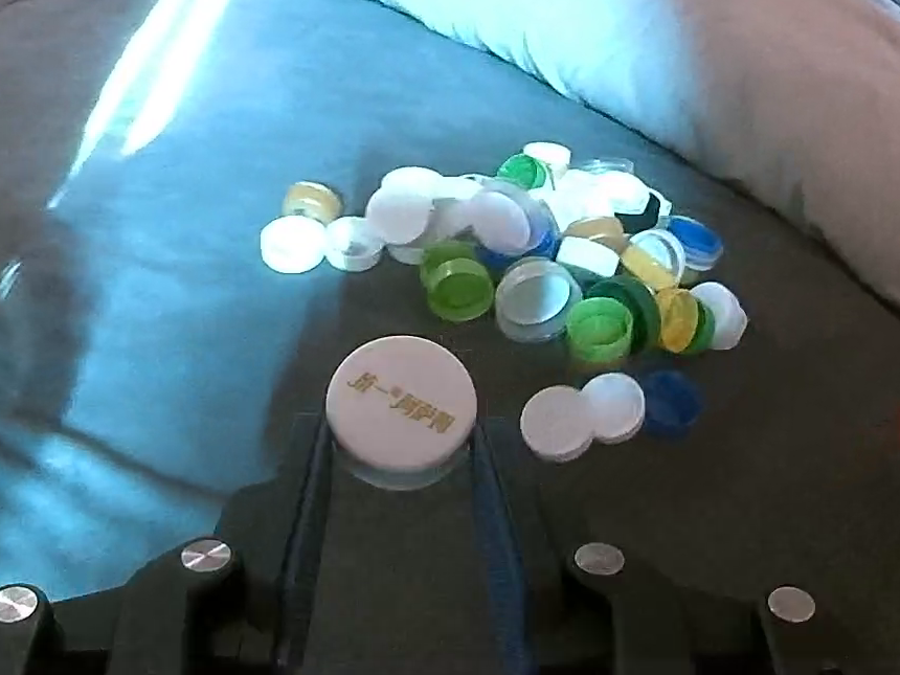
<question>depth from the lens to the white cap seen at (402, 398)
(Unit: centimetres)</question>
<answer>Approx. 12.0 cm</answer>
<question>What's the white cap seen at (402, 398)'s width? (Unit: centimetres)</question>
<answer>Approx. 2.8 cm</answer>
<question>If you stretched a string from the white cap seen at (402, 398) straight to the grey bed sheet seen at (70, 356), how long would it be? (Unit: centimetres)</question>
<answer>Approx. 21.3 cm</answer>
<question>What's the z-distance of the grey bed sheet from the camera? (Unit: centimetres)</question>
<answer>Approx. 26.9 cm</answer>
